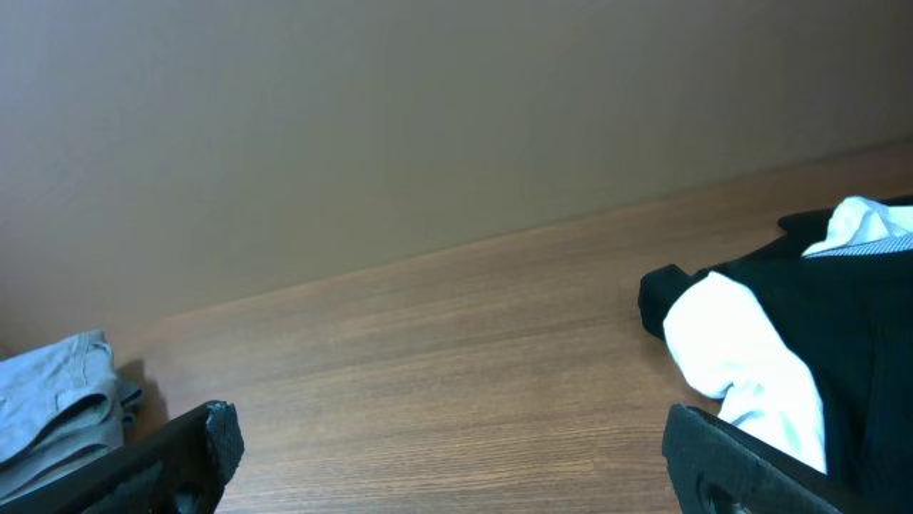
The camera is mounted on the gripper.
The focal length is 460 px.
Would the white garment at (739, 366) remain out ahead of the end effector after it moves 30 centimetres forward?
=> no
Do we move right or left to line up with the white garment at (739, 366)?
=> right
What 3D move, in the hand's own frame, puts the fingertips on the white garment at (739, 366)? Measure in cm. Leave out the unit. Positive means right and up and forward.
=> (17.6, -10.9, 15.9)
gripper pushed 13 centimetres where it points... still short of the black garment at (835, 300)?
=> yes
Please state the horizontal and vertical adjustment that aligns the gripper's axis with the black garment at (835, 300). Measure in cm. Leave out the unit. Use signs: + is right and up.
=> (26.6, -9.1)
